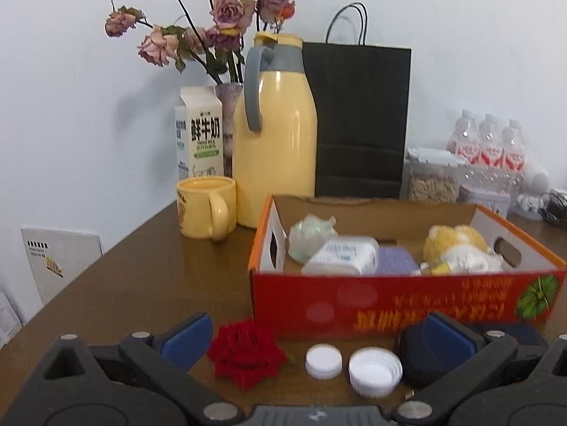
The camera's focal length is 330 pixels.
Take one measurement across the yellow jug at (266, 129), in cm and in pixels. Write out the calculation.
True size ≈ 13.2 cm
Endpoints: (233, 129), (316, 131)
Size in the image = √((316 - 233)² + (131 - 129)²) = 83 px
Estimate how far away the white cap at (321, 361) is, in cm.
25.9
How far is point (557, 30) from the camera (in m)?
0.570
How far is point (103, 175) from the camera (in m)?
0.770
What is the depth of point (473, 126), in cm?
66.9
